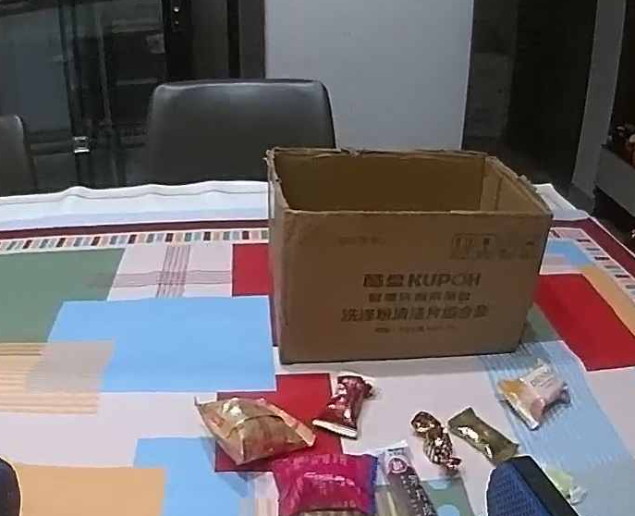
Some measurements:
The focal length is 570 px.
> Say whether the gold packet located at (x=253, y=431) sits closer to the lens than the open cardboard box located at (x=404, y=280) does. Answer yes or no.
Yes.
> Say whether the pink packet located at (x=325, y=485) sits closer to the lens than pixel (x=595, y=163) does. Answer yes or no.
Yes.
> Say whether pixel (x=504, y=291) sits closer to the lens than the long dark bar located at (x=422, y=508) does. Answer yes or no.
No.
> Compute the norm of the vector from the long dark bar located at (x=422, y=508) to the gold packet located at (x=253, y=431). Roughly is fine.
13 centimeters.
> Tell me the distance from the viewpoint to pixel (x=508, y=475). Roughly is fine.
10 centimeters.
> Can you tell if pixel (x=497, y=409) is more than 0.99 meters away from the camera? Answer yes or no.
No.
